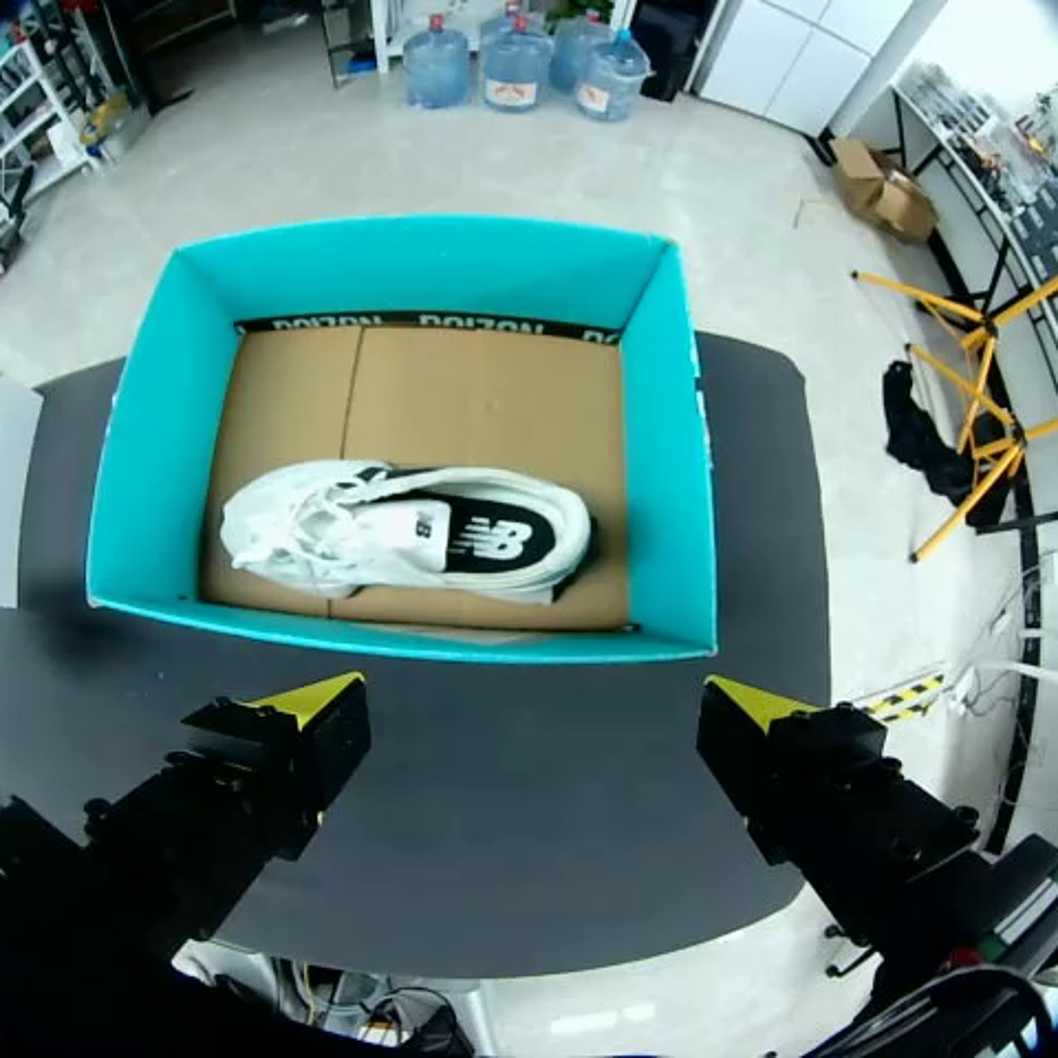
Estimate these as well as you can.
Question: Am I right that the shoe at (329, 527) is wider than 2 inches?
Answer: Yes

